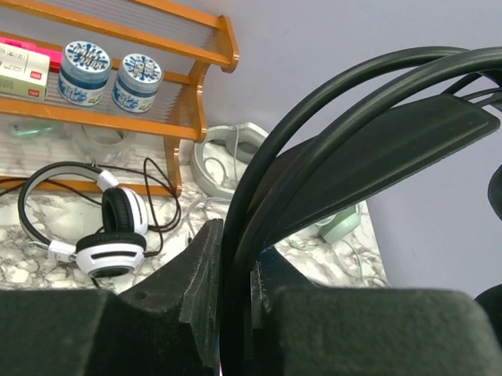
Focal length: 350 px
In camera coordinates, the white-and-black headphones located at 109,254 has a depth of 504 mm.
The white-and-black headphones located at 109,254 measures 201 mm across.
